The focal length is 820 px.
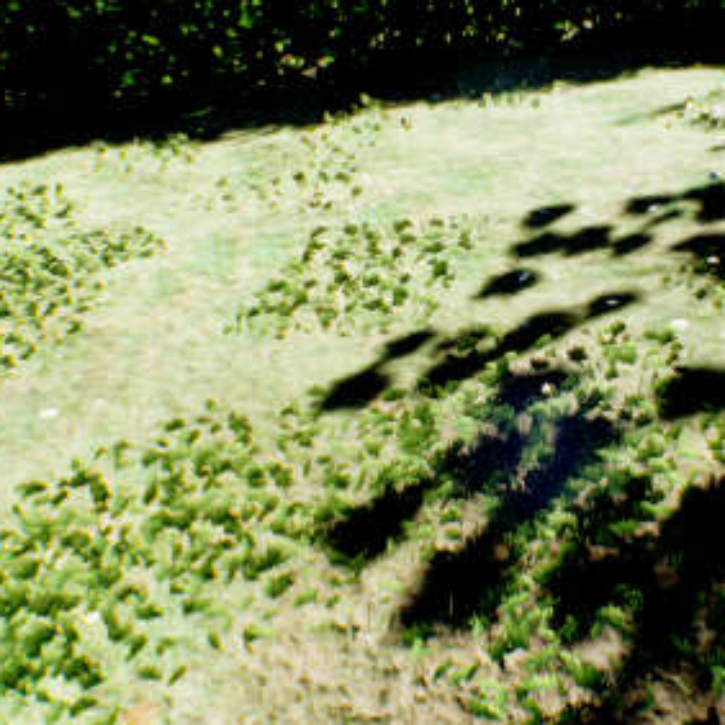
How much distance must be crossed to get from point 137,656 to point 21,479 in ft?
5.92

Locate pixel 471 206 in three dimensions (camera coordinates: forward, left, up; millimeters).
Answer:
(6637, -913, 1294)

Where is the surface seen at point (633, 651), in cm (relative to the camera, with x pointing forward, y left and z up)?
(287, -95, -99)

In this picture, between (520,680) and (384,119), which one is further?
(384,119)

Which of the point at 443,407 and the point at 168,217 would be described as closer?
the point at 443,407

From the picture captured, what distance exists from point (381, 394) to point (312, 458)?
568 millimetres

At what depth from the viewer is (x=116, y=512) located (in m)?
4.52

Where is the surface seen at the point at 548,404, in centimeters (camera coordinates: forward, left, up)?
(418, -97, -21)

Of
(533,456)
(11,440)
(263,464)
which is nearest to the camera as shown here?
(533,456)

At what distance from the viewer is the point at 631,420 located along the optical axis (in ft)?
12.5

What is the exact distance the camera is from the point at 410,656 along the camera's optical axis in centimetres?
317

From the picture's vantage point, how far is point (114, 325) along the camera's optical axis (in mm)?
6554

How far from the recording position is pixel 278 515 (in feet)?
13.4

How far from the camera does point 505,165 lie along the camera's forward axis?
7.18 m

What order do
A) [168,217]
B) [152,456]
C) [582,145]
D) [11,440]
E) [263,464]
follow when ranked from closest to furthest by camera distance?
[263,464] < [152,456] < [11,440] < [582,145] < [168,217]

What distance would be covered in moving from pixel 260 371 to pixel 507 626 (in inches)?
108

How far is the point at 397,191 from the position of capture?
7.31 metres

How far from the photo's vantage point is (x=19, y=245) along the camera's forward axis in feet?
28.4

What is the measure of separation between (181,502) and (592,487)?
2.06m

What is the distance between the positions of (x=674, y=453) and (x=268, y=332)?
3073mm

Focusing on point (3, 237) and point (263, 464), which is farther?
point (3, 237)

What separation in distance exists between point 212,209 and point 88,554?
4788 mm

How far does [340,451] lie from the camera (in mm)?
4485
